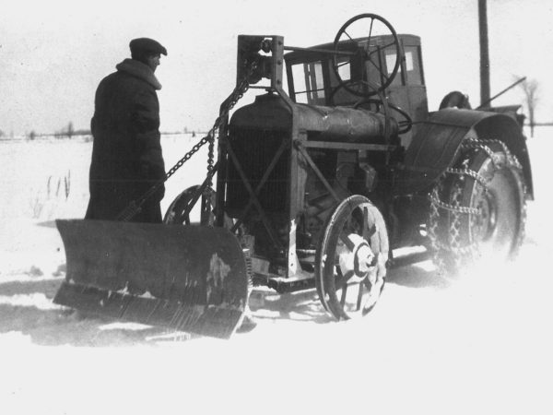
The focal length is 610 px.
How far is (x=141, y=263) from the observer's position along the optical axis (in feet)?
13.1

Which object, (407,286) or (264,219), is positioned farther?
(407,286)

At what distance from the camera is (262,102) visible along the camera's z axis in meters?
4.36

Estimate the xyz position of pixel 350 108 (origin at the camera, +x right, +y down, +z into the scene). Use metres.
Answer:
(0.61, -0.81, 5.04)

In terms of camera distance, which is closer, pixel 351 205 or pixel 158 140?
pixel 351 205

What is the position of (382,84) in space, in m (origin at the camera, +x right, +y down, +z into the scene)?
(0.94, -1.08, 5.39)

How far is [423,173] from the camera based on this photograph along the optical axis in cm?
484

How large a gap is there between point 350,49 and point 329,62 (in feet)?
1.32

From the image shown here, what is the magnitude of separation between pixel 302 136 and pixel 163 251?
1.24 m

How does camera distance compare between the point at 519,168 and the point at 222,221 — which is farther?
the point at 519,168

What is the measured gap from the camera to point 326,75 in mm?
6098

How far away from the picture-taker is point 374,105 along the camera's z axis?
557 cm

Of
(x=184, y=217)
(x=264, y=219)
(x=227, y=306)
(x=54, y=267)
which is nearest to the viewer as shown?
(x=227, y=306)

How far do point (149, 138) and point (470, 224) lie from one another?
2674 millimetres

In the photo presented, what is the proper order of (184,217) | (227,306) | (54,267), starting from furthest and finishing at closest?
(54,267) > (184,217) > (227,306)

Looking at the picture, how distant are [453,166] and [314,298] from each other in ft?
5.25

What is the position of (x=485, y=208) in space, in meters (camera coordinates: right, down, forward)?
(1.89, 0.01, 5.55)

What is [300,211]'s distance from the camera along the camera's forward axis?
426 cm

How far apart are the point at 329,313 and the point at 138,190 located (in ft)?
6.17

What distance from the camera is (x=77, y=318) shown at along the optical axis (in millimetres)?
4246

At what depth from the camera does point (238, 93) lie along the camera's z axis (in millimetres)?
4211

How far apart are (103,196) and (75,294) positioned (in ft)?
3.19

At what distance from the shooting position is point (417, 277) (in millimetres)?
5723
